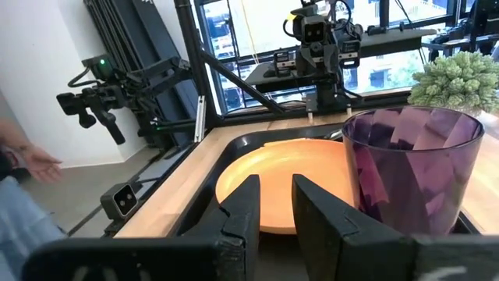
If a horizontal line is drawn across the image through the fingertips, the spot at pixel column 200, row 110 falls above it.
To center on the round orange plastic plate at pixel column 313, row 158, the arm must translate right.
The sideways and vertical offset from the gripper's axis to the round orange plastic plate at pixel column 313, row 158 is 0.099 m right and 0.144 m down.
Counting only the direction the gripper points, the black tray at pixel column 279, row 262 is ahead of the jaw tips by 0.127 m.
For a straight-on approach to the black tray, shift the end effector 0.018 m right and 0.178 m down.
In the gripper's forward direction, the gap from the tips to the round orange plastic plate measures 0.342 m.
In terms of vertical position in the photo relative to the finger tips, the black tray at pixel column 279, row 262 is further down.
